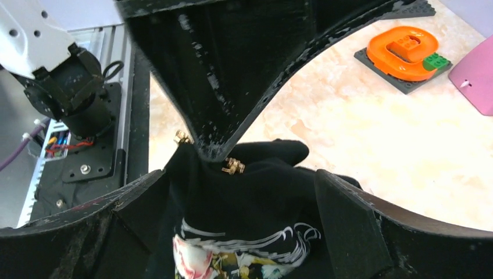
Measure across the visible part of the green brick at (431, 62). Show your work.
Real size: about 3.7 cm
Edge pixels: (424, 66), (444, 57)
Size in the image = sqrt((444 - 424)^2 + (66 - 57)^2) = 22 px
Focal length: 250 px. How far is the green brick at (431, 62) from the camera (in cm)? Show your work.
Depth = focal length * real size / size in the image = 250 * 3.7 / 22 = 42.0 cm
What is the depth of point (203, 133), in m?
0.121
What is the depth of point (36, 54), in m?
0.262
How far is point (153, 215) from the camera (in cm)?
12.7
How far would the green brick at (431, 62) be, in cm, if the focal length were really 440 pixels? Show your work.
Depth = focal length * real size / size in the image = 440 * 3.7 / 22 = 74.0 cm
